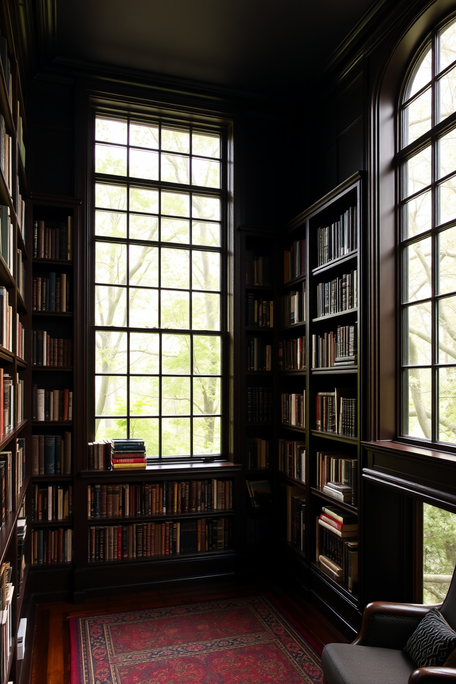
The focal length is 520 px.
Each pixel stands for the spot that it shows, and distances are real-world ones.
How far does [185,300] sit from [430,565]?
2637mm

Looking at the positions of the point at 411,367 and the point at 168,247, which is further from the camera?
the point at 168,247

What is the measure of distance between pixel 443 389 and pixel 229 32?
2.78 metres

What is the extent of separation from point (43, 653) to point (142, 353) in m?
2.14

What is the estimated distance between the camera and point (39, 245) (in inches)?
151

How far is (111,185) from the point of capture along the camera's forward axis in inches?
166

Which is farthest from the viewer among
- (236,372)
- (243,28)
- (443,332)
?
(236,372)

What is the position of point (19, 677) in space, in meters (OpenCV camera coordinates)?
(-1.07, 1.72, 2.66)

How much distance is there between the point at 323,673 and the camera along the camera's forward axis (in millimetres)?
2256

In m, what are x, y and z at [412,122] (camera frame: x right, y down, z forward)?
(1.13, -1.35, 3.18)

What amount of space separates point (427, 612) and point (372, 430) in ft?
3.41

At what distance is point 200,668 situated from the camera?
2938 millimetres

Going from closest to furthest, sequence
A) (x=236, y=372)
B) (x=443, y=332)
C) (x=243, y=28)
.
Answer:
(x=443, y=332) → (x=243, y=28) → (x=236, y=372)

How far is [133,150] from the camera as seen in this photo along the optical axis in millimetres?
4289

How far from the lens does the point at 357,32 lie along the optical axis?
347cm

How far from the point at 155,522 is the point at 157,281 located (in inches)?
75.9

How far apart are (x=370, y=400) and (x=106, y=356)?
6.88ft

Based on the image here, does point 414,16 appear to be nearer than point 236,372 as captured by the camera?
Yes

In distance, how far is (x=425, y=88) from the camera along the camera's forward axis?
3049 mm

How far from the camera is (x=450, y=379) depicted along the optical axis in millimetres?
2732

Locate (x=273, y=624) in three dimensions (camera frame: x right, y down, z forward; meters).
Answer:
(0.30, 1.88, 3.44)

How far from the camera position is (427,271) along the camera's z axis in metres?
2.97

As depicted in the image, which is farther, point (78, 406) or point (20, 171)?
point (78, 406)
